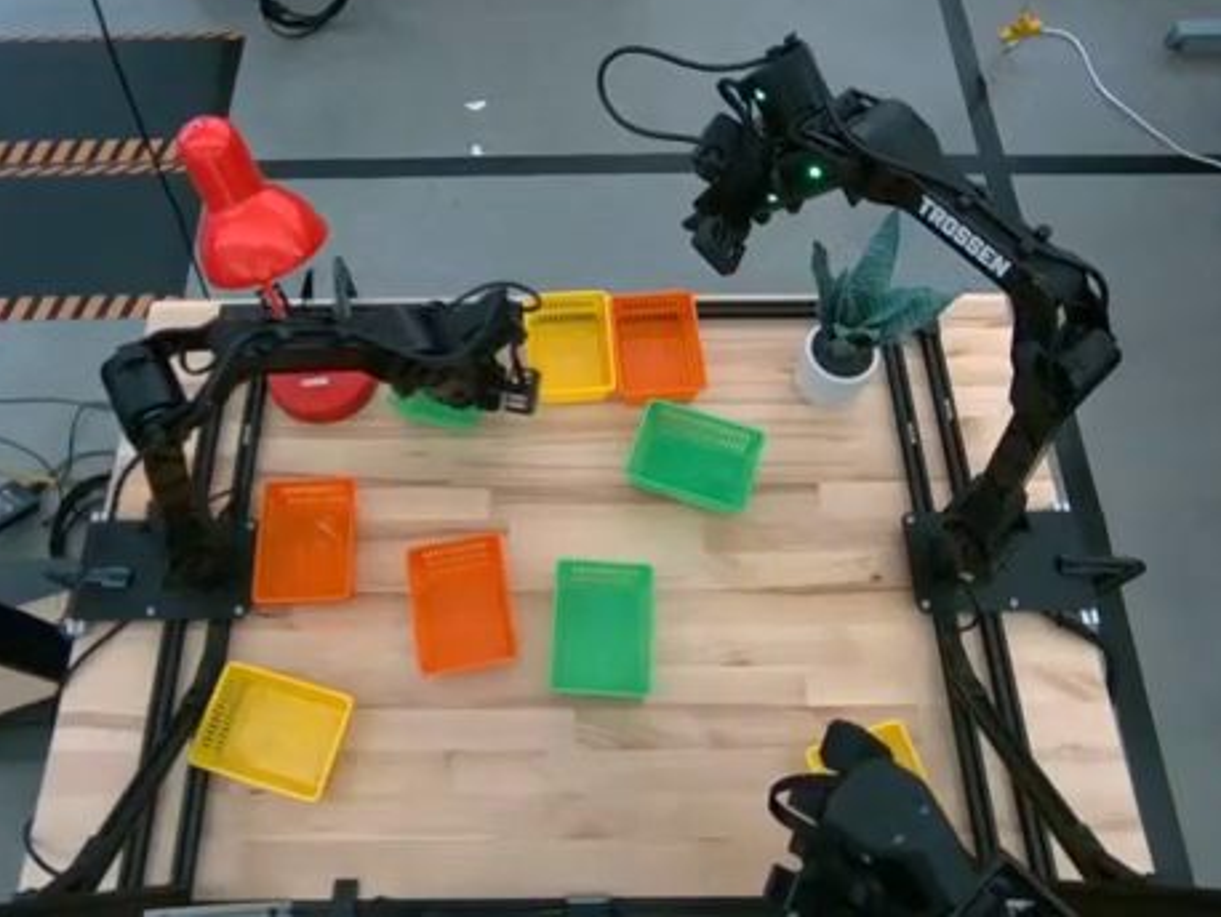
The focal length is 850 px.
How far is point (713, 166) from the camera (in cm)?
80.7
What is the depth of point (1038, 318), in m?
0.683
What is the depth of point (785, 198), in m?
0.822
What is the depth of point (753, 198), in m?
0.842
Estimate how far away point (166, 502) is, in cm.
83.5
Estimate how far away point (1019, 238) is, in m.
0.680
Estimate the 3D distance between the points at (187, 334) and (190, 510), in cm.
22.3
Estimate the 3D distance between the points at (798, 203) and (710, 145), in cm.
10.5
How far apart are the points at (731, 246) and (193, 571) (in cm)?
67.0
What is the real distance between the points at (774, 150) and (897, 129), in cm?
13.7
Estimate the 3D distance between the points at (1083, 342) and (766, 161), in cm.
32.4
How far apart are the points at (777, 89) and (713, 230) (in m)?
0.139
